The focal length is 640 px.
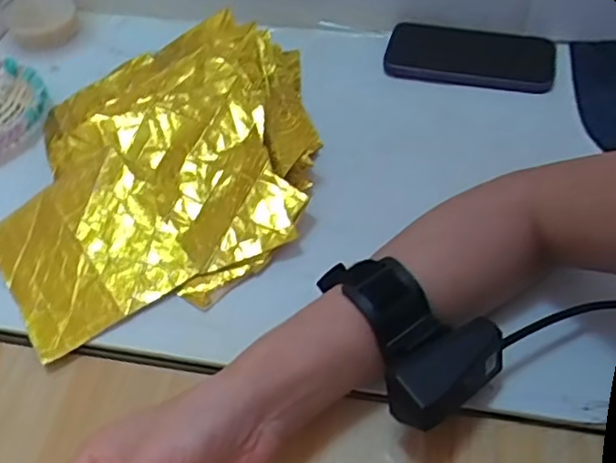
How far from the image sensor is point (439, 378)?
328 millimetres

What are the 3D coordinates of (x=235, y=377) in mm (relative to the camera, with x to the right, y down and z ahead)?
(-36, 73, 318)

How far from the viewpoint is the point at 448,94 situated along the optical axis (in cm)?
55.8

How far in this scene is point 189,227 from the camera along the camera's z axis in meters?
0.44

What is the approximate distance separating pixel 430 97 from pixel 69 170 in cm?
30.6

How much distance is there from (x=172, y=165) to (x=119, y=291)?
0.11m

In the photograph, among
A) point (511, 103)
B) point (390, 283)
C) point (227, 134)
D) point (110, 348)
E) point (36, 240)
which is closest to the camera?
point (390, 283)

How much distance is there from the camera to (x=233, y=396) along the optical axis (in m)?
0.31

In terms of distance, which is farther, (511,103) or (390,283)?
(511,103)

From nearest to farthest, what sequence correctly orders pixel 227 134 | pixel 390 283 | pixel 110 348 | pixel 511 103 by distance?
1. pixel 390 283
2. pixel 110 348
3. pixel 227 134
4. pixel 511 103

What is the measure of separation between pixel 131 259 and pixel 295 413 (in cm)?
17.3

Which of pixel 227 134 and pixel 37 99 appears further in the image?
pixel 37 99

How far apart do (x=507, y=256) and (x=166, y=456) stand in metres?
0.22

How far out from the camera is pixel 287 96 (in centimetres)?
53.8

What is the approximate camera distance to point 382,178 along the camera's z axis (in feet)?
1.90

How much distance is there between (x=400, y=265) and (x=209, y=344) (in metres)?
0.13

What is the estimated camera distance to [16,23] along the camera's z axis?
24.65 inches

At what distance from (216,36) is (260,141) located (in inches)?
6.13

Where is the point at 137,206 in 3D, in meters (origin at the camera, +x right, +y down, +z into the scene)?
(-0.122, -0.018, 0.455)

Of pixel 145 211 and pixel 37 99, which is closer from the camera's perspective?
pixel 145 211

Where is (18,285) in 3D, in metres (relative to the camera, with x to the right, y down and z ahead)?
(-0.199, 0.037, 0.439)

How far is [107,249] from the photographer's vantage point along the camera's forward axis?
44.6 centimetres

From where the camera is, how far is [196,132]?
0.48 meters
